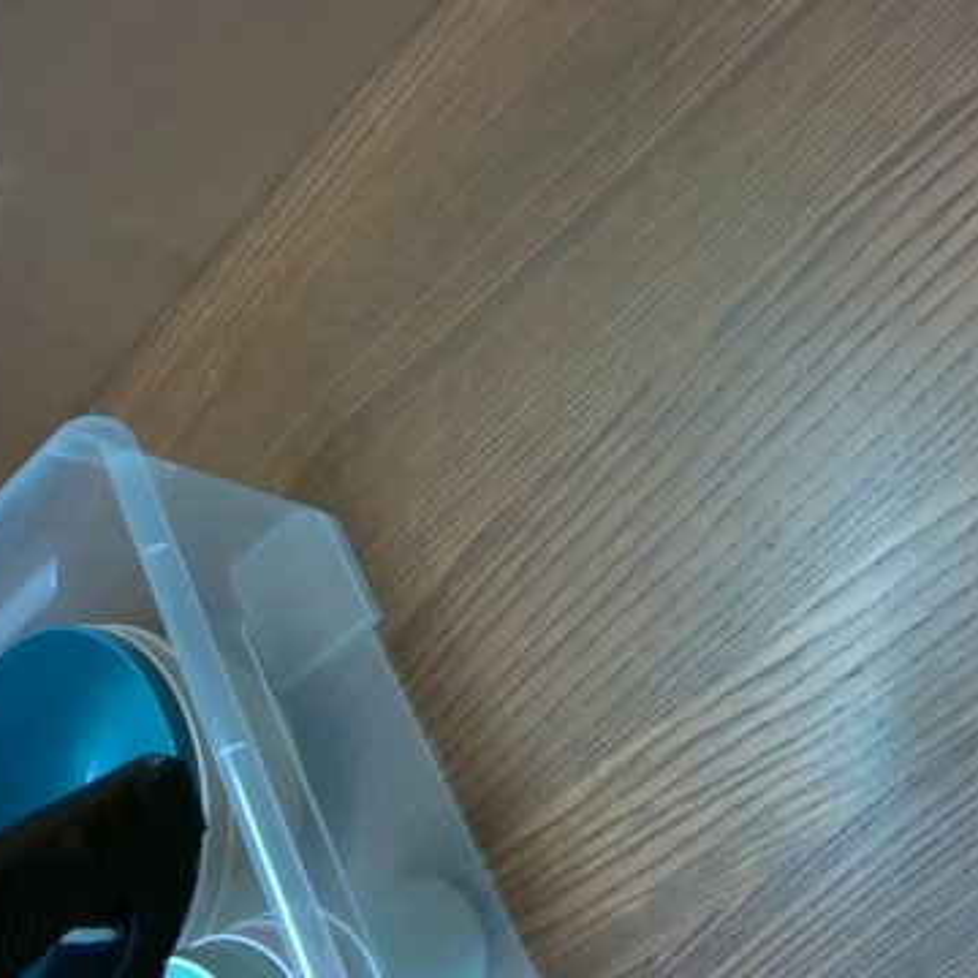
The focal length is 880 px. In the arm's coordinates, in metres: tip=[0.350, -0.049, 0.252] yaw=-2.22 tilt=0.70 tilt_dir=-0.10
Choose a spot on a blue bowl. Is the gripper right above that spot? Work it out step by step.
Blue bowl: pixel (71, 707)
Going straight down, the gripper lands at: (884, 675)
Gap right in the image ≈ -0.380 m
Gap up in the image ≈ -0.026 m
Image right, in the arm's axes = (cos(yaw), sin(yaw)) = (cos(-2.22), sin(-2.22)) = (-0.605, -0.797)
Image up, in the arm's axes = (-sin(yaw), cos(yaw)) = (0.797, -0.605)
Move = gap right * image right + gap up * image up = -0.380 * (-0.605, -0.797) + (-0.026) * (0.797, -0.605) = (0.209, 0.319) m
Target = tip + move = (0.350, -0.049) + (0.209, 0.319) = (0.559, 0.270) m
Length of the move = sqrt(0.209^2 + 0.319^2) = 0.381 m
Lined up (within 0.02 m)? 0.381 >= 0.02, so no
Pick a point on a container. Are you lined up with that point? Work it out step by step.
Container: pixel (167, 574)
Going straight down, the gripper lands at: (884, 675)
Gap right in the image ≈ -0.232 m
Gap up in the image ≈ 0.035 m
Image right, in the arm's axes = (cos(yaw), sin(yaw)) = (cos(-2.22), sin(-2.22)) = (-0.605, -0.797)
Image up, in the arm's axes = (-sin(yaw), cos(yaw)) = (0.797, -0.605)
Move = gap right * image right + gap up * image up = -0.232 * (-0.605, -0.797) + 0.035 * (0.797, -0.605) = (0.168, 0.164) m
Target = tip + move = (0.350, -0.049) + (0.168, 0.164) = (0.518, 0.115) m
Length of the move = sqrt(0.168^2 + 0.164^2) = 0.235 m
Lined up (within 0.02 m)? 0.235 >= 0.02, so no
